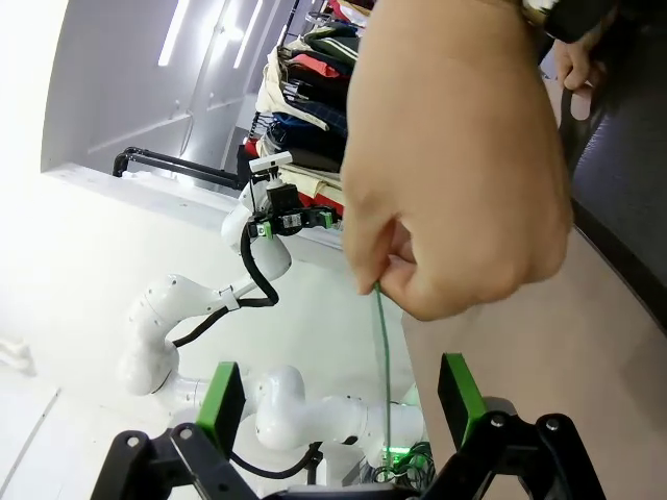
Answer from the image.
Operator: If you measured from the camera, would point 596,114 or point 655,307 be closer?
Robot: Point 655,307.
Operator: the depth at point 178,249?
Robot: 1.80 m.
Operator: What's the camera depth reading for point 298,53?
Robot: 1.52 m.
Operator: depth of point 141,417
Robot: 2.51 m.
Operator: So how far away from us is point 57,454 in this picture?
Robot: 1.96 m.
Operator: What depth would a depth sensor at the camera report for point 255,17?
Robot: 4.45 m.
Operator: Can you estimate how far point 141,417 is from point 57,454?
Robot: 0.79 m.
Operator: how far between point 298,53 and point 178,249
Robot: 1.12 m.
